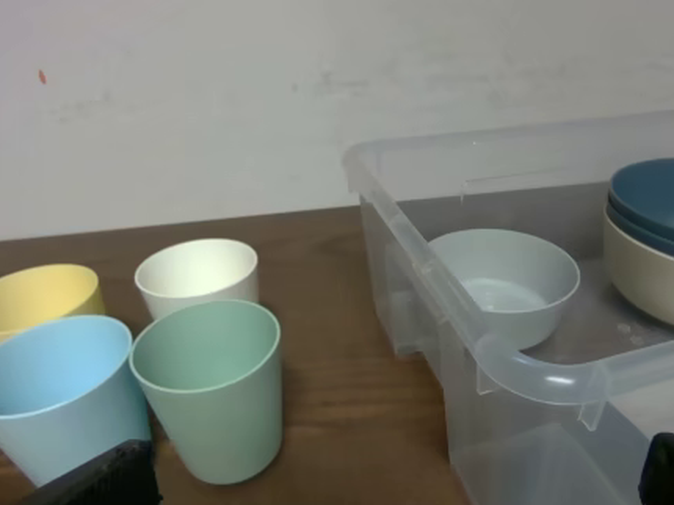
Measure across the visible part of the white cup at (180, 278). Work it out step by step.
Actual size ~ 7.5 cm
Opposite edges: (137, 286), (256, 265)
Size in pixels = sqrt((256 - 137)**2 + (286 - 265)**2) = 121 px
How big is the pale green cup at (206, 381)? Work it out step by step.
Actual size ~ 10.1 cm
Opposite edges: (204, 303), (209, 482)
Size in pixels = sqrt((209 - 204)**2 + (482 - 303)**2) = 179 px
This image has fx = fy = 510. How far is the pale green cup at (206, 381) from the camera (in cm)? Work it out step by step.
Depth = focal length * actual size / size in pixels = 510 * 10.1 / 179 = 28.8 cm
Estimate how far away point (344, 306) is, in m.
0.442
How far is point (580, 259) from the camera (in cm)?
47.3
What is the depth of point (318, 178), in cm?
59.4
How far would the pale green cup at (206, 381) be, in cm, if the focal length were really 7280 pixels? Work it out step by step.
Depth = focal length * actual size / size in pixels = 7280 * 10.1 / 179 = 410.8 cm
